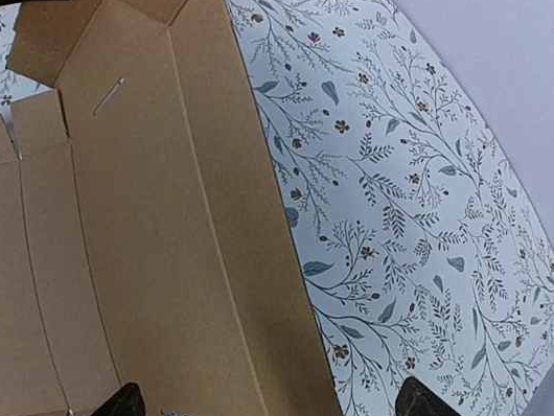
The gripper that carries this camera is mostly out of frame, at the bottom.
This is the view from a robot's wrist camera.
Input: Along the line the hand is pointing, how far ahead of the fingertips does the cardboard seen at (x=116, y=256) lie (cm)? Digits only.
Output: 16.5
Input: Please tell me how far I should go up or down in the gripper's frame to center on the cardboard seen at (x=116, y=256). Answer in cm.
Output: down by 5.0
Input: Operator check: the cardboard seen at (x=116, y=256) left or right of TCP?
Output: left
